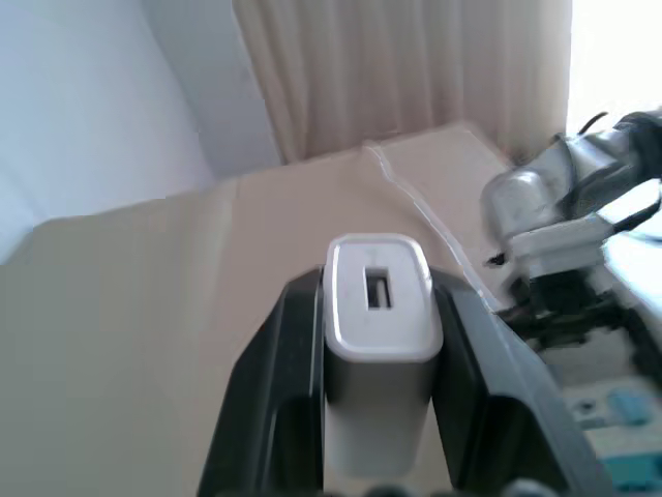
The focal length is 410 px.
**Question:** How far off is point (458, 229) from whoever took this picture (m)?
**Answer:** 0.447 m

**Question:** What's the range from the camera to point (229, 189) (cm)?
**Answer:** 69.2 cm

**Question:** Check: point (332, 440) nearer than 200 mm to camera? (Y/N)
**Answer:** Y

